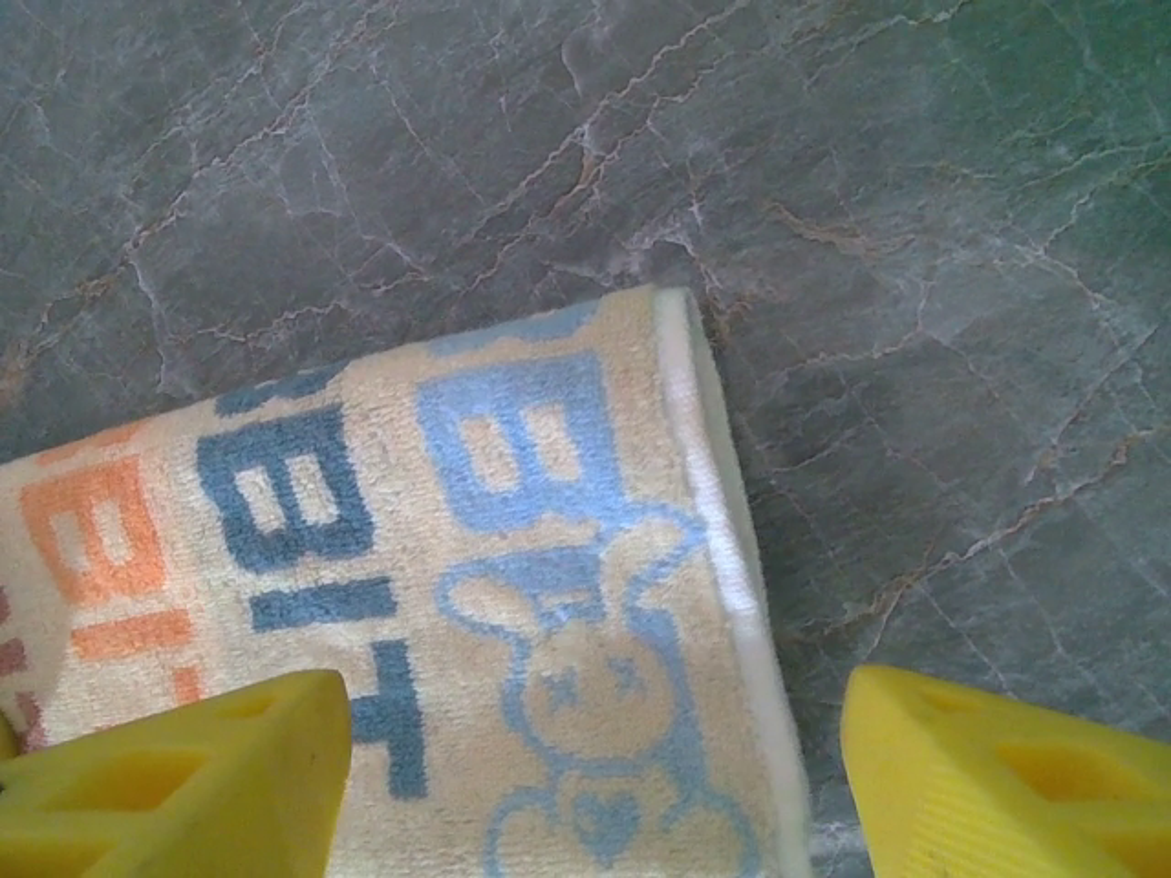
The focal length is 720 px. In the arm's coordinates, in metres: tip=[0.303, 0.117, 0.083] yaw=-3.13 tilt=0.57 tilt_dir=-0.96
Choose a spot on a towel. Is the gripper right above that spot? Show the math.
Towel: at (489, 522)
Where the gripper would land: (683, 611)
Gap right in the image ≈ -0.040 m
Gap up in the image ≈ 0.016 m
Image right, in the arm's axes = (cos(yaw), sin(yaw)) = (cos(-3.13), sin(-3.13)) = (-1.000, -0.012)
Image up, in the arm's axes = (-sin(yaw), cos(yaw)) = (0.012, -1.000)
Move = gap right · image right + gap up · image up = -0.040 · (-1.000, -0.012) + 0.016 · (0.012, -1.000) = (0.040, -0.016) m
New position = tip + move = (0.303, 0.117) + (0.040, -0.016) = (0.343, 0.101) m
Distance to move = √(0.040² + (-0.016)²) = 0.043 m
Lined up (within 0.02 m)? 0.043 ≥ 0.02, so no
